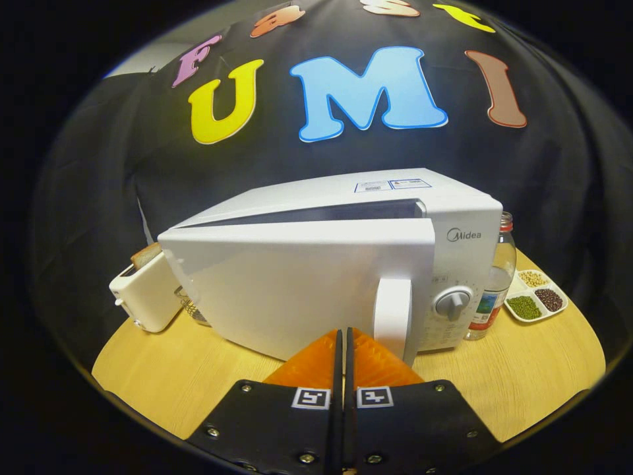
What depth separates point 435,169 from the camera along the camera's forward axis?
417mm

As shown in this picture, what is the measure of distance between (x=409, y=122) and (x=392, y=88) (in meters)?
0.109

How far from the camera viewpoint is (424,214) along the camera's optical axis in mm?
142

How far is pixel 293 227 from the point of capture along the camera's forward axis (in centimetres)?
15.1

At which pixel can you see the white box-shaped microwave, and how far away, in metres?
(341,264), 0.133 metres

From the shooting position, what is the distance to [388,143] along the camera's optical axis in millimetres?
424

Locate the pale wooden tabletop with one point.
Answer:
[532,375]

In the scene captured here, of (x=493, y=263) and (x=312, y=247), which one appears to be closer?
(x=312, y=247)

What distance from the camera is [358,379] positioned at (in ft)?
0.252

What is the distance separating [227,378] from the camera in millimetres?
244

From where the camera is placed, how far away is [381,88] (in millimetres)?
362

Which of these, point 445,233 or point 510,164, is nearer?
point 445,233

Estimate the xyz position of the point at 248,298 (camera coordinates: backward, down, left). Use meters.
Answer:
(-0.195, 0.066, 0.068)

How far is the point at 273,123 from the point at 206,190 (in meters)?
0.329

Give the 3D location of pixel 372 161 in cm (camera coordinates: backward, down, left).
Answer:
(-45.5, -20.0, -12.3)

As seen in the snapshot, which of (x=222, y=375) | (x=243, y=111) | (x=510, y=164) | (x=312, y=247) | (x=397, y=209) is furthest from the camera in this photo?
(x=243, y=111)

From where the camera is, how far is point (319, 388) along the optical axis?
0.071m

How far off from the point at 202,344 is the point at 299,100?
2.176 ft

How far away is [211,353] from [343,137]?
0.582 m
